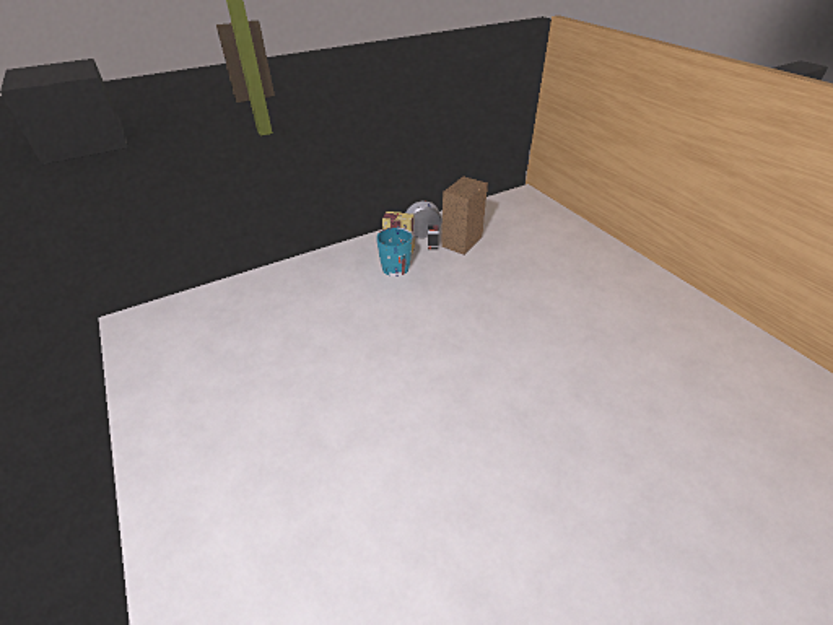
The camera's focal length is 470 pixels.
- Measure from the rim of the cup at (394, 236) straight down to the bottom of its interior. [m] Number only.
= 0.08
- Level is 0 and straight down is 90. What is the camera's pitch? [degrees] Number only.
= 42
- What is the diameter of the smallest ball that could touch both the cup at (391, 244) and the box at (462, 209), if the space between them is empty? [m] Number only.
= 0.09
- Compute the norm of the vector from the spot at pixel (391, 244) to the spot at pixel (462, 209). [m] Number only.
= 0.18
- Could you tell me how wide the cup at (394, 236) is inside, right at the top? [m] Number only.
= 0.07
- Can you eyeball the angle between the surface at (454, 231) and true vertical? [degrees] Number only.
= 0
